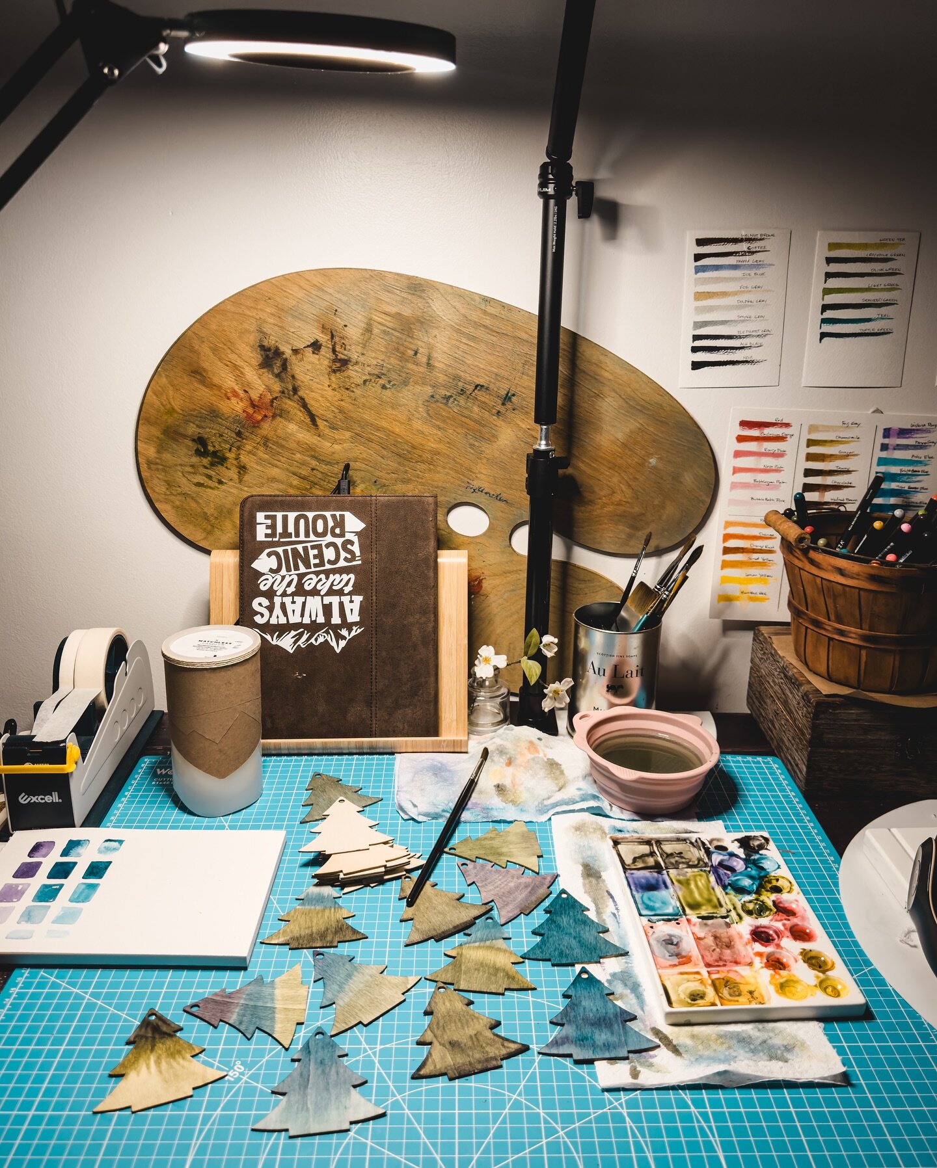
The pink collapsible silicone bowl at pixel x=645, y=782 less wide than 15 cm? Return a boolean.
True
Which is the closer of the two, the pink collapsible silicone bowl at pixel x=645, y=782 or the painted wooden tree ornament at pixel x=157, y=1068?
The painted wooden tree ornament.
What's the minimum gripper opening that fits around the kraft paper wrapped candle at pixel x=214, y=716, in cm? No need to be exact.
7 cm.
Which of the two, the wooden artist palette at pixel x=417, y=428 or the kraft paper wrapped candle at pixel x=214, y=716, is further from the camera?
The wooden artist palette.
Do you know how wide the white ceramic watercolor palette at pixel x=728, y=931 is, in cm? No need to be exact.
14 cm.
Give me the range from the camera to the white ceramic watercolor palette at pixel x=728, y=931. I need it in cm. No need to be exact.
89 cm.
